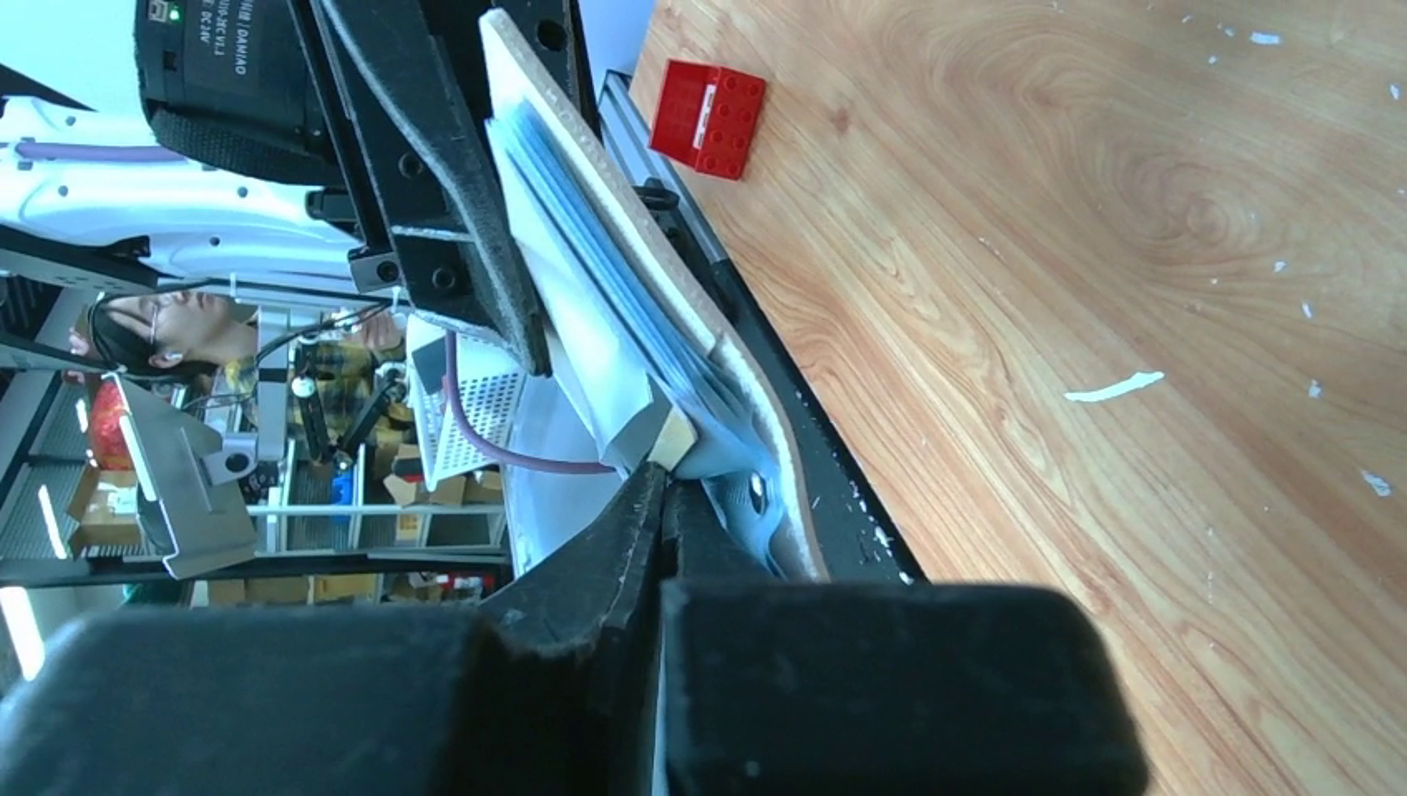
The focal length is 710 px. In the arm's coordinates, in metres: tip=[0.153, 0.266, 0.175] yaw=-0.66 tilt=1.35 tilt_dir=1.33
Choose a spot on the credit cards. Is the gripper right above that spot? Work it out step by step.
Credit cards: pixel (606, 373)
Spot straight below the gripper: (1133, 500)
Offset right in the picture ~ 0.018 m (as if seen from straight overhead; perspective puts the point's pixel left of the landing spot)
Offset up in the picture ~ 0.016 m
Picture right, in the arm's axes = (cos(yaw), sin(yaw)) = (cos(-0.66), sin(-0.66)) = (0.790, -0.613)
Picture up, in the arm's axes = (-sin(yaw), cos(yaw)) = (0.613, 0.790)
Move = offset right * picture right + offset up * picture up = 0.018 * (0.790, -0.613) + 0.016 * (0.613, 0.790) = (0.024, 0.002) m
Goal = tip + move = (0.153, 0.266) + (0.024, 0.002) = (0.177, 0.268) m
Length of the move = sqrt(0.024**2 + 0.002**2) = 0.024 m
Lined up (within 0.02 m)? 0.024 >= 0.02, so no
